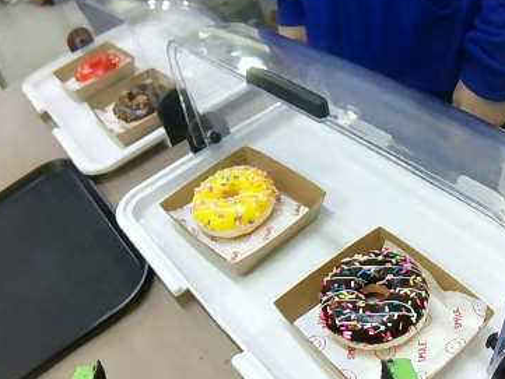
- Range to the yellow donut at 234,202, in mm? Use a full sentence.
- The distance between the lens and the yellow donut at 234,202 is 541 millimeters.
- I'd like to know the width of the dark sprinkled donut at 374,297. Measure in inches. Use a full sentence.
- The estimated width of the dark sprinkled donut at 374,297 is 3.6 inches.
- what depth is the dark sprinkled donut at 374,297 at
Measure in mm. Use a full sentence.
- Relative to the camera, the dark sprinkled donut at 374,297 sits at a depth of 422 millimeters.
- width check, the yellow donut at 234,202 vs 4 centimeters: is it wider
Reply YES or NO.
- YES
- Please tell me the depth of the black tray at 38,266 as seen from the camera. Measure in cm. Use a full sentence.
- The depth of the black tray at 38,266 is 58.7 centimeters.
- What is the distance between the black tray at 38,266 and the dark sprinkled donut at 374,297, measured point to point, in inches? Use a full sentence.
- The real-world distance between the black tray at 38,266 and the dark sprinkled donut at 374,297 is approximately 16.4 inches.
